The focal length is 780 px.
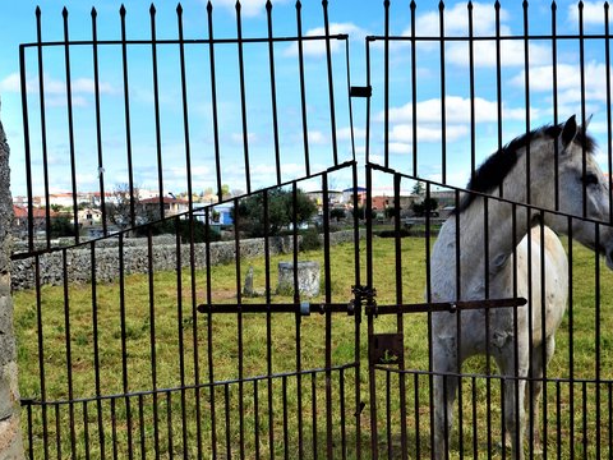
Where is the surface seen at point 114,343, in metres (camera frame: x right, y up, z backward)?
(-2.42, -1.43, -10.00)

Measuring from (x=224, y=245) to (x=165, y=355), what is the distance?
11.3 m

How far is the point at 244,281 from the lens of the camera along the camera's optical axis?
582 inches

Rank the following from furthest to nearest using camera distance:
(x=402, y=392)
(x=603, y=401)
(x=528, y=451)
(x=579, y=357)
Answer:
(x=579, y=357)
(x=603, y=401)
(x=528, y=451)
(x=402, y=392)

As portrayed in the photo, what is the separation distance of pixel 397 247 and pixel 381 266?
50.0 feet

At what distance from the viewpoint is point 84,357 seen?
9.35 meters

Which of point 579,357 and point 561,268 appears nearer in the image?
point 561,268

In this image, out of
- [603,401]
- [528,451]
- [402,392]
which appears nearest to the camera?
[402,392]

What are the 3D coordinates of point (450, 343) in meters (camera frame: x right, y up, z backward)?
(0.83, -0.65, -4.44)

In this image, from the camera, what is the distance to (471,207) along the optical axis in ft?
15.2

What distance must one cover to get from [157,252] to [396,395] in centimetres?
1199

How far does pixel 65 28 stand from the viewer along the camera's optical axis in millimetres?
3561

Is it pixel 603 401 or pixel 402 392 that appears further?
pixel 603 401

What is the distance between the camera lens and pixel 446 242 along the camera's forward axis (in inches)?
196

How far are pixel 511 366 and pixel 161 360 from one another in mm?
5197

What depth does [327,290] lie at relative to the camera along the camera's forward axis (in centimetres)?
325

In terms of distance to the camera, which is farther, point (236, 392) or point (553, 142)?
point (236, 392)

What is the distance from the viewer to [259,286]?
1574 centimetres

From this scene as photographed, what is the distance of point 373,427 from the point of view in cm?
368

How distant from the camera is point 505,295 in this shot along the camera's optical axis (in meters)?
4.60

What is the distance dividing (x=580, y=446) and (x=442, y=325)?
174 cm

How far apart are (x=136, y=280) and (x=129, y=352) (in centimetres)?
753

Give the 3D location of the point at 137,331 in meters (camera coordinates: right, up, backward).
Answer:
(-2.27, -1.37, -10.64)
